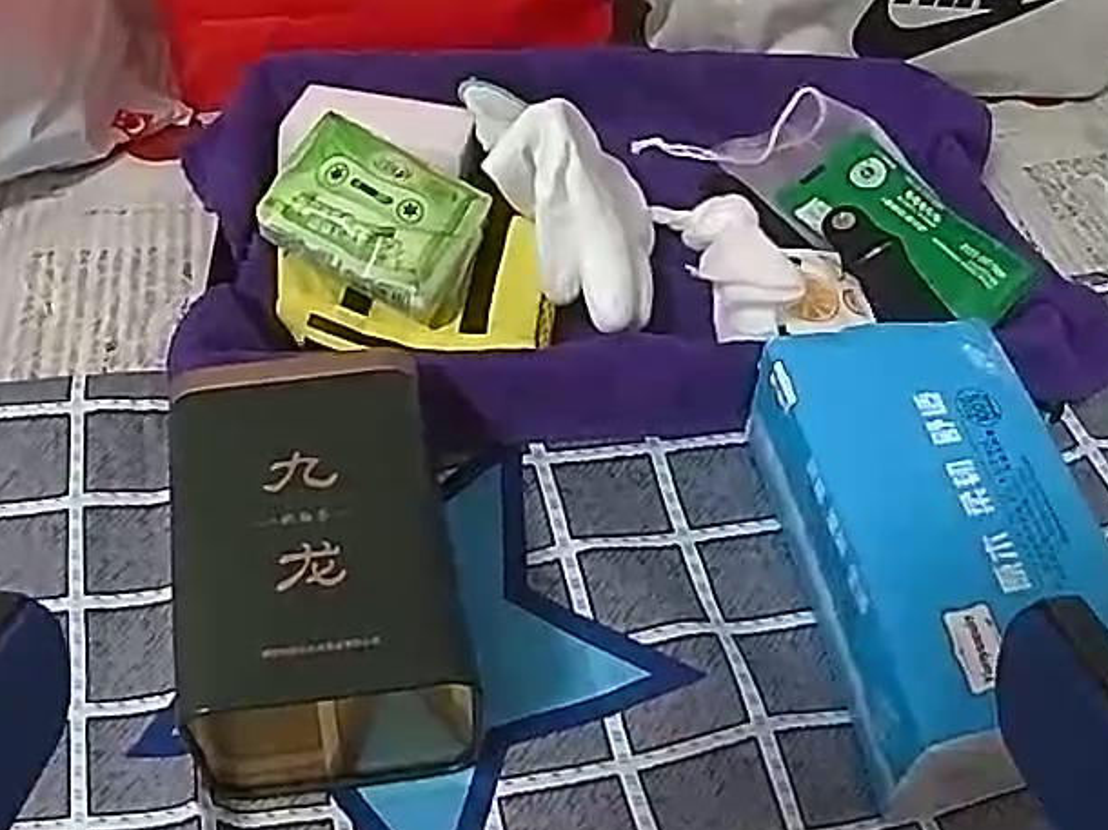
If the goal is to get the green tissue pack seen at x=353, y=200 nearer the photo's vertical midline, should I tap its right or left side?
left

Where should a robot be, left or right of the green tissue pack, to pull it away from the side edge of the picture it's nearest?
right

